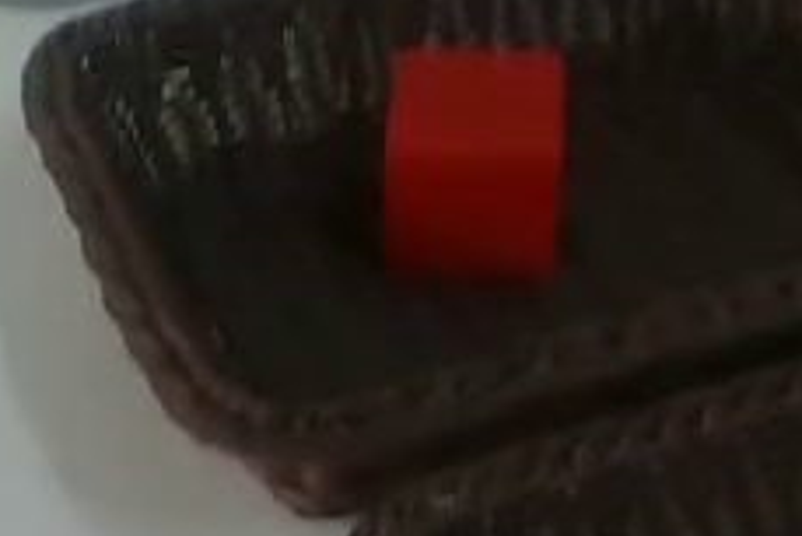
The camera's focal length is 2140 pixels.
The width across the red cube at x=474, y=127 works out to 4.9 cm.
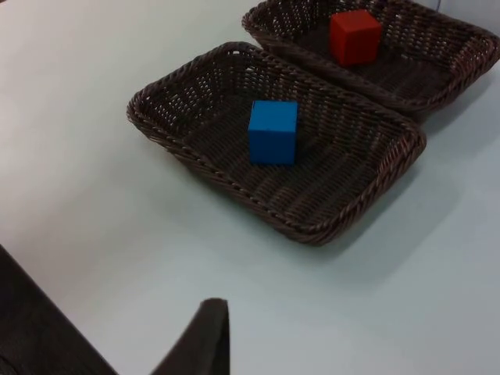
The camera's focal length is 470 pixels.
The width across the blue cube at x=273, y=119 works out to 4.9 cm.
